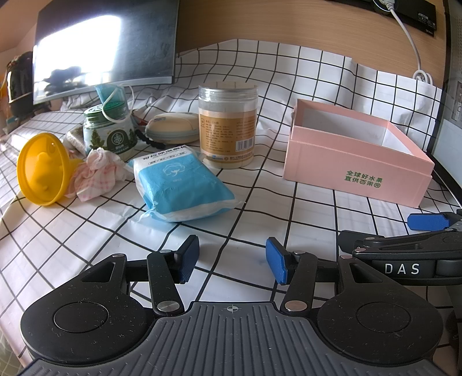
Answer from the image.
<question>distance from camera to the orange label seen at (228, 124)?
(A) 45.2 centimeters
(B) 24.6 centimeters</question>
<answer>(B) 24.6 centimeters</answer>
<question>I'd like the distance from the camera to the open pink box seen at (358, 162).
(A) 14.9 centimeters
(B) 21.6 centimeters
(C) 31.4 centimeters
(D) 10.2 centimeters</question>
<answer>(B) 21.6 centimeters</answer>
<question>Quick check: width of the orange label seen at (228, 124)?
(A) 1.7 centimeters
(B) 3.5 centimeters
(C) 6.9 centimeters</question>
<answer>(C) 6.9 centimeters</answer>
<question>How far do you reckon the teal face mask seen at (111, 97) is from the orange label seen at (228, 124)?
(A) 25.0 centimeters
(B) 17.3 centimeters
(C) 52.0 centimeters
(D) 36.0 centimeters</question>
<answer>(B) 17.3 centimeters</answer>
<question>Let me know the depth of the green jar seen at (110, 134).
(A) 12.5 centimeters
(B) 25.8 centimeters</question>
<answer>(B) 25.8 centimeters</answer>
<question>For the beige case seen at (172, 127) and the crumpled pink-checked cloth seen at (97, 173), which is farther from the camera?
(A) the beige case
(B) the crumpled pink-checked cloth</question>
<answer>(A) the beige case</answer>
